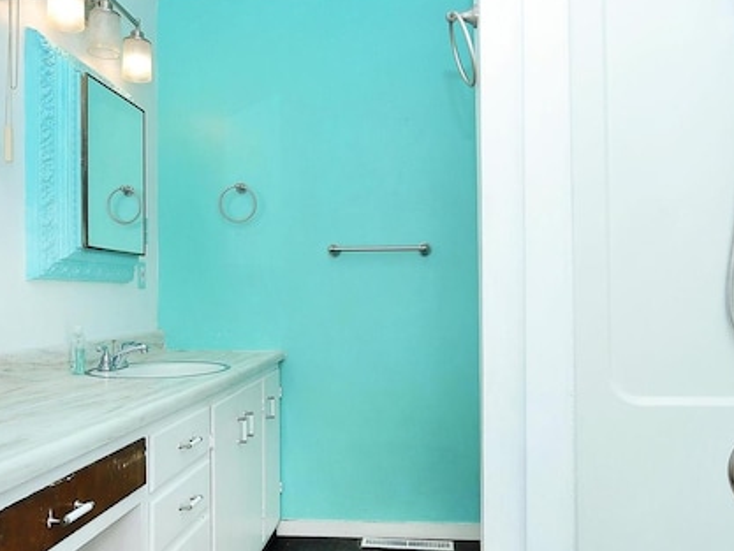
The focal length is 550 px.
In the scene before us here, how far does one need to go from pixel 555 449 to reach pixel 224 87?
212 centimetres

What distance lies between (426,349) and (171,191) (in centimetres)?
131

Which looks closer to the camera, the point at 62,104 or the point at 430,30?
the point at 62,104

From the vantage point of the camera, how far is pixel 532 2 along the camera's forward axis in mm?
939

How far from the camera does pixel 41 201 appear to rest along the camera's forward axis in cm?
167

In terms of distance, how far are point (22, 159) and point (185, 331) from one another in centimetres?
99

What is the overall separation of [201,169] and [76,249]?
2.67 ft

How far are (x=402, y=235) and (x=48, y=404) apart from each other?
1.49m

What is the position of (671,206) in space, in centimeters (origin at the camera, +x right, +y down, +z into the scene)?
(51, -11, 93)

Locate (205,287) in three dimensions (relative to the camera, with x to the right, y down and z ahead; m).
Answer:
(-0.71, 0.06, 2.41)

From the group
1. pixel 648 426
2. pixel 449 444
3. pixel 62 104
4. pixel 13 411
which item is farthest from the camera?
pixel 449 444

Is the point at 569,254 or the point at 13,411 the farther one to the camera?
the point at 13,411

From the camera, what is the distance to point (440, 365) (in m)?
2.30

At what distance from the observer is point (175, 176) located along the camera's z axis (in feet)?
8.04

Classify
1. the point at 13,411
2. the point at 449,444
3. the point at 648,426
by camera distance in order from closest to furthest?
the point at 648,426, the point at 13,411, the point at 449,444

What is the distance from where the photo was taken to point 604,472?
92cm

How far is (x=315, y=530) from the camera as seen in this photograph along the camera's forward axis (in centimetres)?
232

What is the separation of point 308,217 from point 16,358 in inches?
48.2

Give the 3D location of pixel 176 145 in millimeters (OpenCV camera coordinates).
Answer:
(-834, -567, 2458)

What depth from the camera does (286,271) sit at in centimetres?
239

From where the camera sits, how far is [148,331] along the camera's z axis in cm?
231

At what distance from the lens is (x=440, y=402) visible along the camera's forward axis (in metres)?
2.29

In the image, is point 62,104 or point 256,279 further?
point 256,279
